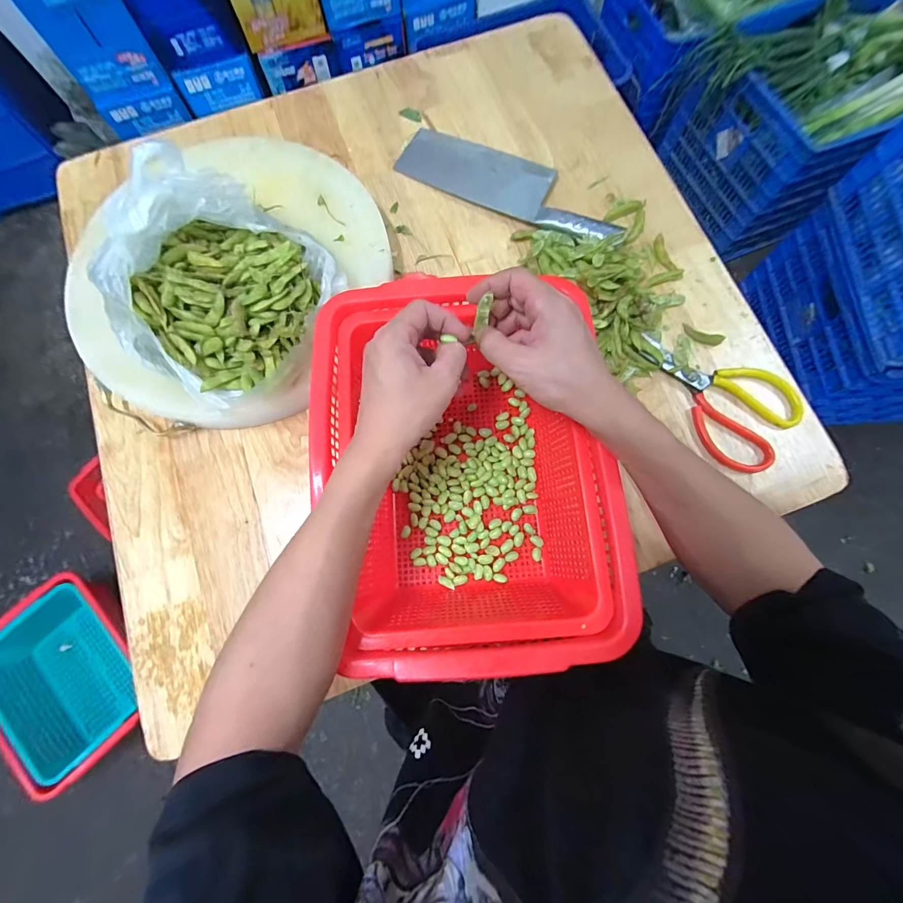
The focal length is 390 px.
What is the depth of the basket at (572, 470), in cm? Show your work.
Edges: (473, 275), (473, 678)
Physical span: about 39.0 cm
Span in the image = 678 - 275 = 403 px
Distance = focal length * physical span / span in the image = 390 * 39.0 / 403 = 37.7 cm
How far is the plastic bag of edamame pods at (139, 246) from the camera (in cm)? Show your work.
Edges: (135, 147), (335, 293)
Physical span: about 24.7 cm
Span in the image = sqrt((335 - 135)^2 + (293 - 147)^2) = 248 px
Distance = focal length * physical span / span in the image = 390 * 24.7 / 248 = 38.8 cm
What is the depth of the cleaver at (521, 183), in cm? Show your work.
Edges: (404, 149), (622, 228)
Physical span: about 30.3 cm
Span in the image = sqrt((622 - 404)^2 + (228 - 149)^2) = 232 px
Distance = focal length * physical span / span in the image = 390 * 30.3 / 232 = 50.9 cm
